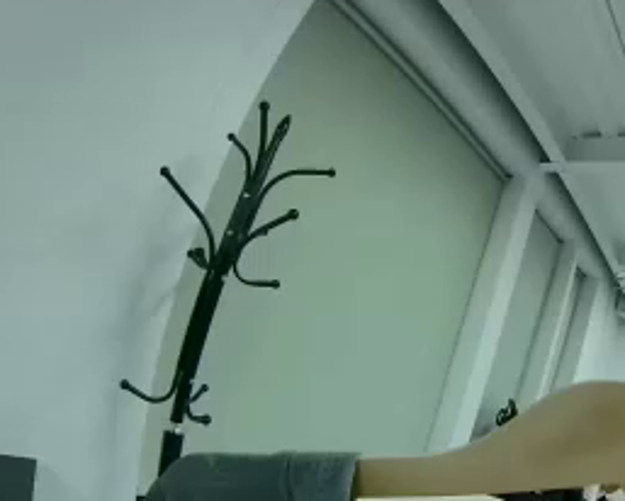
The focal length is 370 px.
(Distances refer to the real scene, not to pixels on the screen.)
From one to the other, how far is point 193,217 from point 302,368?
73.5 cm

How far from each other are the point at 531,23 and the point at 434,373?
1.975 metres

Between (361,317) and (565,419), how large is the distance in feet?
5.287

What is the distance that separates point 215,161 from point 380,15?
1.004 meters

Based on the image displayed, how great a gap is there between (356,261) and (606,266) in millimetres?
3389

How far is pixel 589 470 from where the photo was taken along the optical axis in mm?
93

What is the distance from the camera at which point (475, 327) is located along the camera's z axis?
6.797 feet

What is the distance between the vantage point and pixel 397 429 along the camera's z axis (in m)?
1.839

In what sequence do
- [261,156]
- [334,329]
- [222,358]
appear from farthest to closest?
[334,329]
[222,358]
[261,156]

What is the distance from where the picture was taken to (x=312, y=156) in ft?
5.026

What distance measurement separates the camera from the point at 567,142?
209.6 centimetres

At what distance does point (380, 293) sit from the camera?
1759 mm

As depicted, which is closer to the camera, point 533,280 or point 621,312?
point 533,280

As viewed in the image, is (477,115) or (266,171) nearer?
(266,171)

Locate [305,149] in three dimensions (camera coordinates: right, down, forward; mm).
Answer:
(-37, -387, 1516)

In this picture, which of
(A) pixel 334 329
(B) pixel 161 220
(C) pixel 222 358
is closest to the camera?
(B) pixel 161 220

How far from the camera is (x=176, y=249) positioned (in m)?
1.149

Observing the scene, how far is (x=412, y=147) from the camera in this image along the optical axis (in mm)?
1838

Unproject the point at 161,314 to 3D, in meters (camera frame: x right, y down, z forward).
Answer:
(-0.442, 0.168, 1.125)

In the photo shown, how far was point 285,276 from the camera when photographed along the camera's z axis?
1.485m

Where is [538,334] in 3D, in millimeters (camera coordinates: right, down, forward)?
(1919, 673, 2708)

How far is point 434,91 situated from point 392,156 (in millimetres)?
462

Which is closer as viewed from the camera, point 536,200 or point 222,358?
point 222,358
